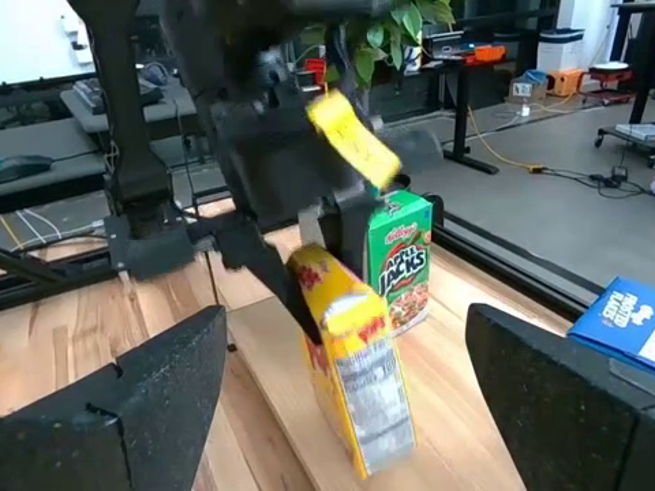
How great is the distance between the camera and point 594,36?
4.946m

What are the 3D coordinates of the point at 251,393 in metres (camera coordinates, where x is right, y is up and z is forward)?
(-0.073, -0.143, 0.426)

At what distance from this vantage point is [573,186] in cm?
317.1

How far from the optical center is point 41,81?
304.9 centimetres

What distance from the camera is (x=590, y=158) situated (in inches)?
142.04

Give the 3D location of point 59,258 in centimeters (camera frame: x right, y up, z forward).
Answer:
(-40.4, -2.0, 65.5)

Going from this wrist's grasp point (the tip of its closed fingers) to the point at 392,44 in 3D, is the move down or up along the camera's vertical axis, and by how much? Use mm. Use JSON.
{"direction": "up", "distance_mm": 227}

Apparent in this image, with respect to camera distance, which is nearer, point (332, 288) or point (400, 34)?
point (332, 288)

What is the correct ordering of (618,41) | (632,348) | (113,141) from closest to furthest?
(632,348)
(113,141)
(618,41)

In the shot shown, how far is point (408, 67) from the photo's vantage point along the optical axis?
9.186 feet

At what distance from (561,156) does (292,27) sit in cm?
407.7

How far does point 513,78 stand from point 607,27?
1016mm

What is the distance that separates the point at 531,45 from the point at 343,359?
609.5cm

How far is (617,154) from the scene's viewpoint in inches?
144.24

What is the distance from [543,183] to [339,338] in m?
3.414

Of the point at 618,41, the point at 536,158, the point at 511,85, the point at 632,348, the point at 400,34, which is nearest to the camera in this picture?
the point at 632,348

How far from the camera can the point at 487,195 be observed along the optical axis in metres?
3.135

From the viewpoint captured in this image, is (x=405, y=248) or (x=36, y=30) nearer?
(x=405, y=248)

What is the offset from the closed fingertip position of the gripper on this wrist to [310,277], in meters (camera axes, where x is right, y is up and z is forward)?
(-0.017, 0.001, 0.143)

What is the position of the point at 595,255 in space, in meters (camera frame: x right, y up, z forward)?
(1.400, -0.055, 2.359)

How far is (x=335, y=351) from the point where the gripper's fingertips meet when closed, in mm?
125

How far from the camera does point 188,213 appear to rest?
725 mm

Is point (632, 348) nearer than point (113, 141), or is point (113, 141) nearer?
point (632, 348)

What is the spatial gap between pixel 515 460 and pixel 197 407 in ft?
0.206

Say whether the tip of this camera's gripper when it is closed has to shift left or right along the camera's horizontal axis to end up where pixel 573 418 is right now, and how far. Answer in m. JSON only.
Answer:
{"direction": "right", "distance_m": 0.032}

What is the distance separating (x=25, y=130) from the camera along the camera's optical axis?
4.141 feet

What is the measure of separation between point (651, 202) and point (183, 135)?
9.953 ft
